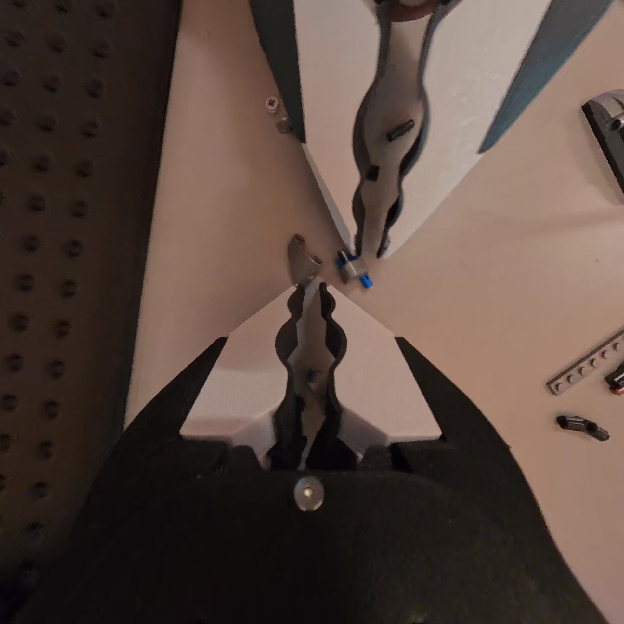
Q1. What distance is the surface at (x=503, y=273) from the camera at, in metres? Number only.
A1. 0.157

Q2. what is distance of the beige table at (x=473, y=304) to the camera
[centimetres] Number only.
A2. 15.8

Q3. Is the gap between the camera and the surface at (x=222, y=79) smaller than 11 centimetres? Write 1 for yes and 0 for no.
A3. 0

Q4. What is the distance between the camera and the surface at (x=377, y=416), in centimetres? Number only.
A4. 6.8

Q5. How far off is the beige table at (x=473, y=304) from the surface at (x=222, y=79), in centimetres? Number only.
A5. 20.6

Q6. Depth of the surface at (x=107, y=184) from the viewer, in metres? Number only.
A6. 0.144

